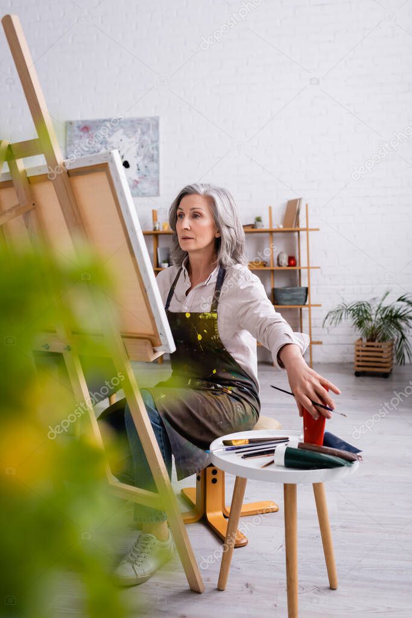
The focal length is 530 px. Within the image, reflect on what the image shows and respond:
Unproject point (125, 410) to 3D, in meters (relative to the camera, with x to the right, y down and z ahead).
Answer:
(-0.23, 0.29, 1.51)

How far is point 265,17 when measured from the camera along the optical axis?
16.2 feet

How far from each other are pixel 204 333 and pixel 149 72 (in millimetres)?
4223

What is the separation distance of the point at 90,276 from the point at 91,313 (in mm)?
172

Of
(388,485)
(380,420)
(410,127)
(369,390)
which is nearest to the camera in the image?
(388,485)

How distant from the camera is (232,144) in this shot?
16.7 ft

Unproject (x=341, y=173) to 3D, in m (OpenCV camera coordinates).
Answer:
(1.25, -1.25, 4.93)

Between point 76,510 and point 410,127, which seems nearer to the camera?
point 76,510

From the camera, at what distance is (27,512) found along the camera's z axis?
1.06ft

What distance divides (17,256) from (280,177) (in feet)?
16.1

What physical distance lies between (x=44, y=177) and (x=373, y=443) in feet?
7.26

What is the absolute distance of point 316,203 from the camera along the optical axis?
498 centimetres

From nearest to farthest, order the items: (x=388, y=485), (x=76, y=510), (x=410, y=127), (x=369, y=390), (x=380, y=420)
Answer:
(x=76, y=510) < (x=388, y=485) < (x=380, y=420) < (x=369, y=390) < (x=410, y=127)

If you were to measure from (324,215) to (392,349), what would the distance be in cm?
139

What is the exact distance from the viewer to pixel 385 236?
16.0 feet

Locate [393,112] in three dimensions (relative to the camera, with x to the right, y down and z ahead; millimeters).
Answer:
(1695, -1774, 4816)

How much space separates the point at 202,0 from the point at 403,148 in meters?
2.34

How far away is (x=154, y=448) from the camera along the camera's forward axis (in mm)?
1299

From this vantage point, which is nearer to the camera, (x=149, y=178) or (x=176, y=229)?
(x=176, y=229)

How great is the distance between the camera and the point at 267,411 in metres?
3.31

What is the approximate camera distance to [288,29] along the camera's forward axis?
16.1ft

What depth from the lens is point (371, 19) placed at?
479 centimetres
